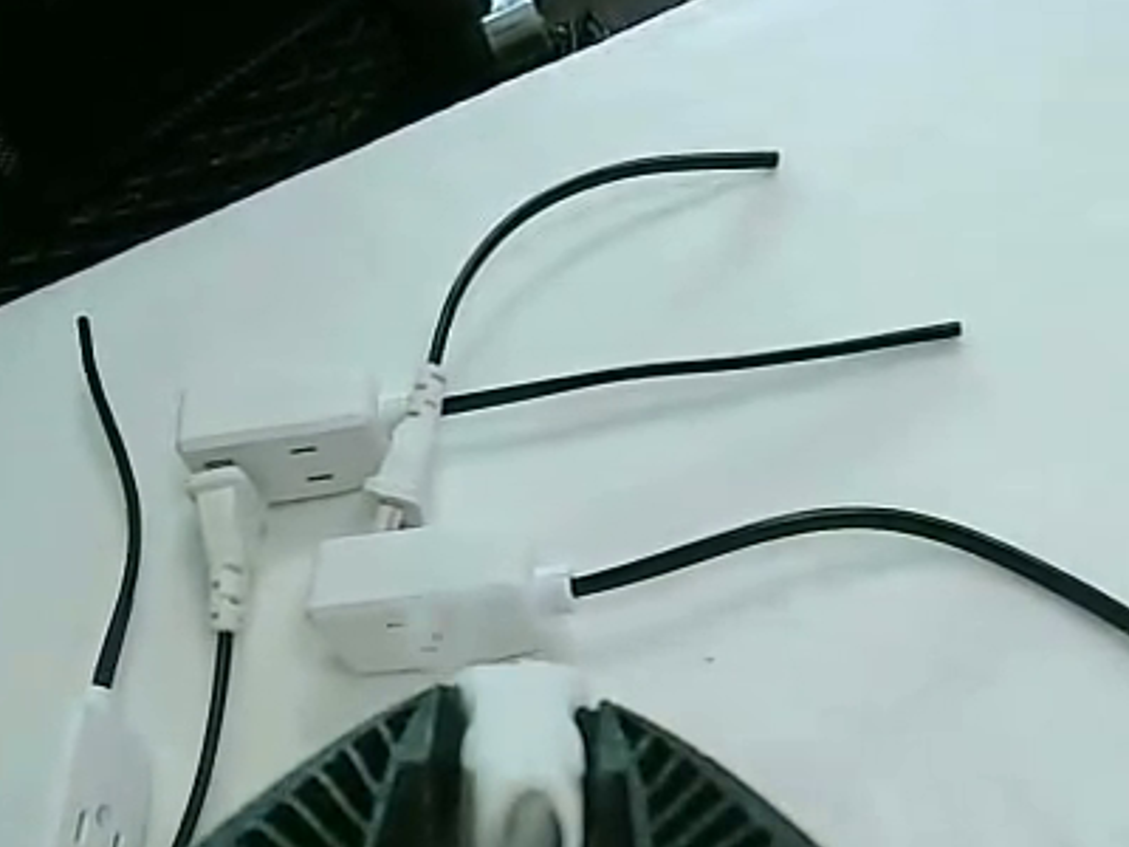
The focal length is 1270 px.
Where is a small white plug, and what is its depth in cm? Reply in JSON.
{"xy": [227, 503], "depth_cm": 29.9}
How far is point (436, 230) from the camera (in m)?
0.365
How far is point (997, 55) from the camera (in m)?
0.343
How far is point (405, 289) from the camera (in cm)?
35.6
